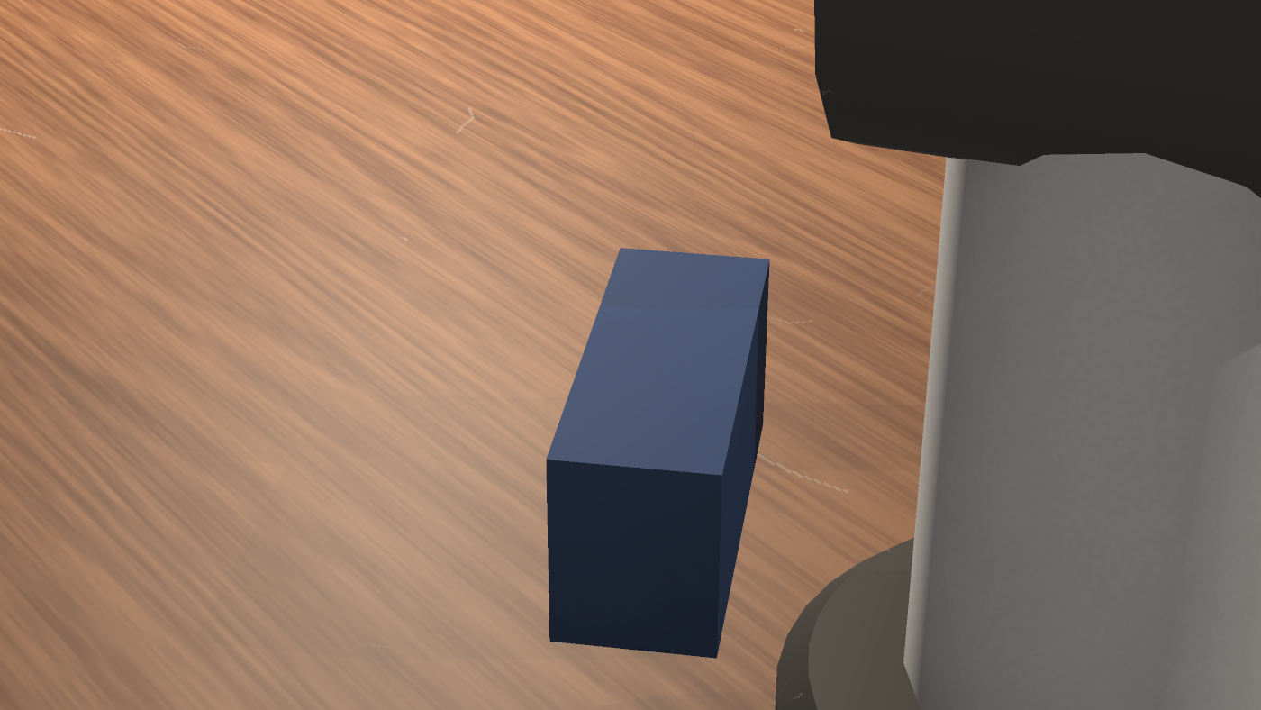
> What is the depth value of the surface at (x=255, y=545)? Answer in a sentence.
In camera coordinates, the surface at (x=255, y=545) has a depth of 14.3 in.
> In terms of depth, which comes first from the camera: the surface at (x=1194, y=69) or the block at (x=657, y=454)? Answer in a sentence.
Looking at the surface at (x=1194, y=69) and the block at (x=657, y=454), what sits nearer the lens is the surface at (x=1194, y=69).
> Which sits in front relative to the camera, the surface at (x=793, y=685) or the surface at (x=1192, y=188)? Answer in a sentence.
Of the surface at (x=793, y=685) and the surface at (x=1192, y=188), the shallower in depth is the surface at (x=1192, y=188).
